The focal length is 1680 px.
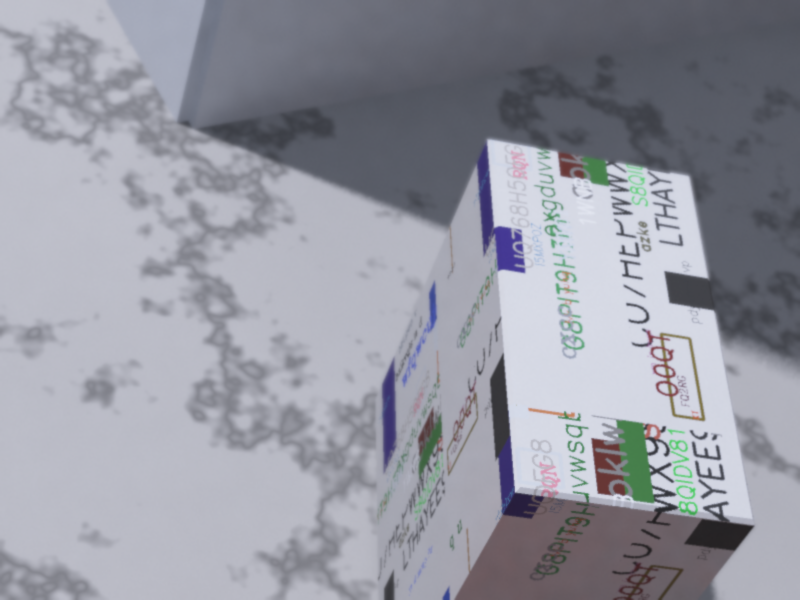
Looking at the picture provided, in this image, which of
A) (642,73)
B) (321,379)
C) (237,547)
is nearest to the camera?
(237,547)

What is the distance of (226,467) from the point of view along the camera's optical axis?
1.344ft

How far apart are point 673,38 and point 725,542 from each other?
284 mm

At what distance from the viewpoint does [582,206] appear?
0.357 metres

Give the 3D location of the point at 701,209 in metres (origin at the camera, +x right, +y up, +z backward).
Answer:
(0.093, 0.028, -0.518)

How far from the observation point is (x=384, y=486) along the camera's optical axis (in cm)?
40.9

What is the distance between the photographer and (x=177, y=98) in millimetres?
477

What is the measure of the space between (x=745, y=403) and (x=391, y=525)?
0.126 meters

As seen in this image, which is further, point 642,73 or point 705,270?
point 642,73

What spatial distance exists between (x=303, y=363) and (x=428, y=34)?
11.9 centimetres

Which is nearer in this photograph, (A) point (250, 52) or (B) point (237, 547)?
(B) point (237, 547)

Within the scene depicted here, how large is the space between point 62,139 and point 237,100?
0.051 m

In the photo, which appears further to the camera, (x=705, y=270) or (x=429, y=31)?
(x=429, y=31)

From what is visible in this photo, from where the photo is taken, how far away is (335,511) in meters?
0.410

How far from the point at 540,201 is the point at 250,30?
137 millimetres

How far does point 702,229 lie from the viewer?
51.2 cm

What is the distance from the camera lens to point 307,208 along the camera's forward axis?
473 millimetres

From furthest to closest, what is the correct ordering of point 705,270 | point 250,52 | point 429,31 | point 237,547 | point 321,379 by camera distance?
1. point 429,31
2. point 250,52
3. point 321,379
4. point 237,547
5. point 705,270

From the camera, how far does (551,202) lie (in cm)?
35.6

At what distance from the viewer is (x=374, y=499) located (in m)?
0.415

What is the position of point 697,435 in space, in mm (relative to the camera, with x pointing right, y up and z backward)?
(57, -26, -324)

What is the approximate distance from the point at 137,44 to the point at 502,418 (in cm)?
22.1

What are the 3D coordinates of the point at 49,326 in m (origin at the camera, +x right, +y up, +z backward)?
(-0.088, -0.007, -0.423)
